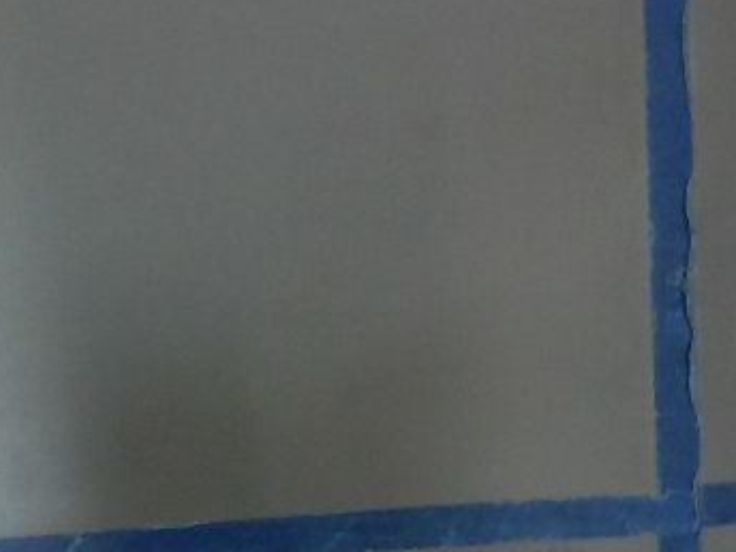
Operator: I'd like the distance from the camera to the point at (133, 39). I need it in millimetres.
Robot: 217 mm
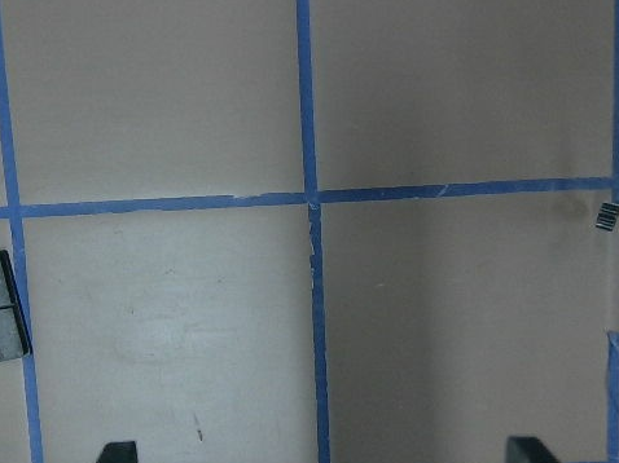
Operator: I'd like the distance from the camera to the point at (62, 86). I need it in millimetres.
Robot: 462 mm
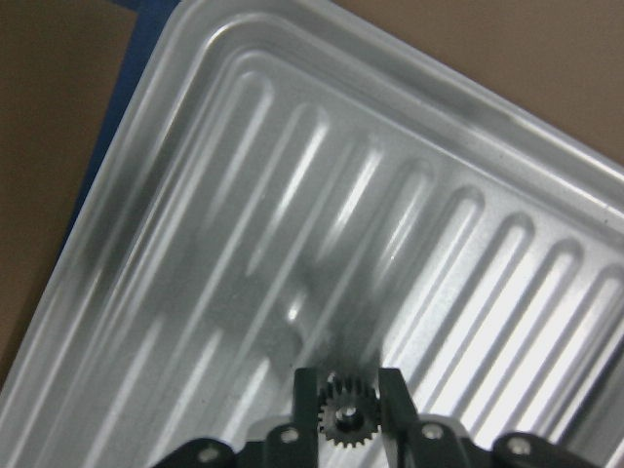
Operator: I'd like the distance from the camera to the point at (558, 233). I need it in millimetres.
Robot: 159 mm
